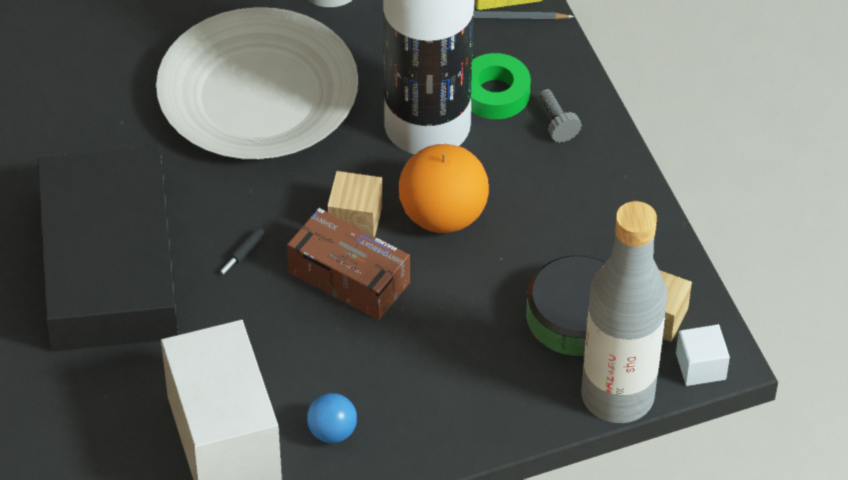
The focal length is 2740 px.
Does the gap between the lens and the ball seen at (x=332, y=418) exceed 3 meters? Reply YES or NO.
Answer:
NO
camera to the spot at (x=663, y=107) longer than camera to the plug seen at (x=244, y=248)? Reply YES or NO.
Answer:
YES
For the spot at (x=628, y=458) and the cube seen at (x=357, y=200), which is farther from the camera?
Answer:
the spot at (x=628, y=458)
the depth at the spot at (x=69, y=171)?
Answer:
around 2.33 meters
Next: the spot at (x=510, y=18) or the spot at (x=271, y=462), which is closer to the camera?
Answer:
the spot at (x=271, y=462)
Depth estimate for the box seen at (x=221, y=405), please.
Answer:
around 2.14 meters
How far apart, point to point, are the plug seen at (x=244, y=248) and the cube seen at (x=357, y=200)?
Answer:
around 0.10 meters
